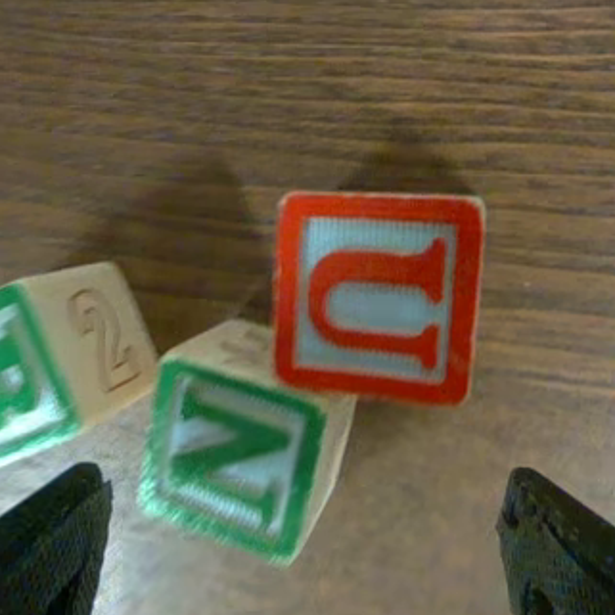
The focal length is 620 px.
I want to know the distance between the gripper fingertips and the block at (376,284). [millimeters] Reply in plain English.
Straight-line range from the fingertips to the block at (376,284): 35 millimeters.

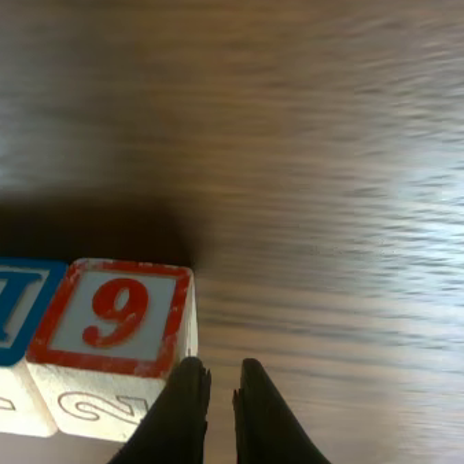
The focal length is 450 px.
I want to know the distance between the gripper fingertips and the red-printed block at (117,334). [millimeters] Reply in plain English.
Straight-line range from the fingertips to the red-printed block at (117,334): 23 millimeters.

